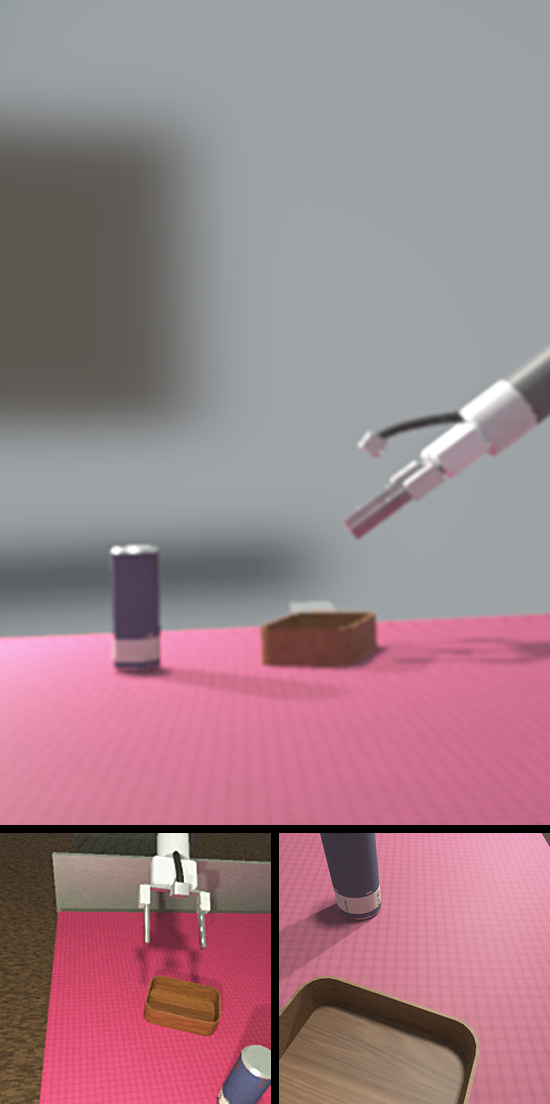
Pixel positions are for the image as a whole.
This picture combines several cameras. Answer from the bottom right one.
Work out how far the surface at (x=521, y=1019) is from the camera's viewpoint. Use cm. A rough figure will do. 26
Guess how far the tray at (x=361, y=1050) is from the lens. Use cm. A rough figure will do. 23
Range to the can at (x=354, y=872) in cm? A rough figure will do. 28
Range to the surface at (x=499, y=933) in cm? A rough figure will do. 33
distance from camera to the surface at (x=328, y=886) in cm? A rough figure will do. 37
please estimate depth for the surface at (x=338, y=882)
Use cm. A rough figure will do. 29
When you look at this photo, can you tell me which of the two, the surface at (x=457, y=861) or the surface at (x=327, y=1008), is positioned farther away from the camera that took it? surface at (x=457, y=861)
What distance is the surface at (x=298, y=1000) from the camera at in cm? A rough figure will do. 23
